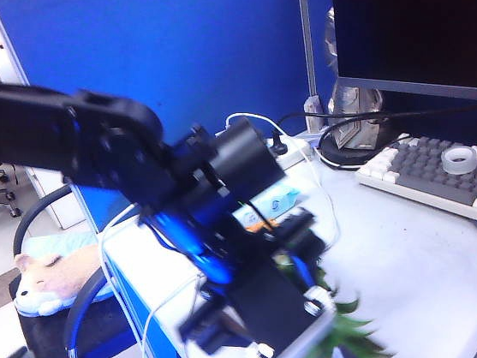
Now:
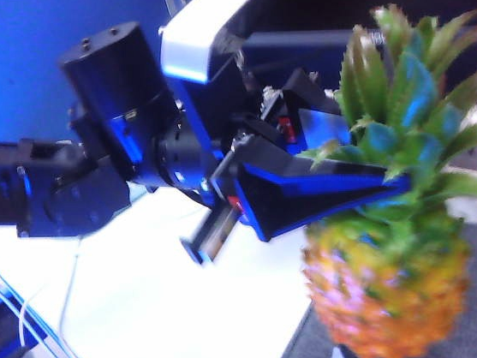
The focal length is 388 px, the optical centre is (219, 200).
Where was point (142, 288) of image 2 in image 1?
hidden
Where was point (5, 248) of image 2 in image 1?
[133, 254]
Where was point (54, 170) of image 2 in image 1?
moved
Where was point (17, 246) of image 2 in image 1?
[144, 254]
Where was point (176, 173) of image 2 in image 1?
moved
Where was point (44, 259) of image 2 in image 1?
[169, 271]
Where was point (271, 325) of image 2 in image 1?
out of view
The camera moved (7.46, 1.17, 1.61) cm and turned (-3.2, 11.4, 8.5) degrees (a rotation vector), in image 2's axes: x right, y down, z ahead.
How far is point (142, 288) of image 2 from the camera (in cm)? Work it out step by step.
Same point in image 1: hidden, so can't triangulate
Estimated depth ≈ 49.1 cm
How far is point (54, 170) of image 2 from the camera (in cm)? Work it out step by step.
Same point in image 1: it moved, so can't triangulate
Estimated depth ≈ 27.5 cm
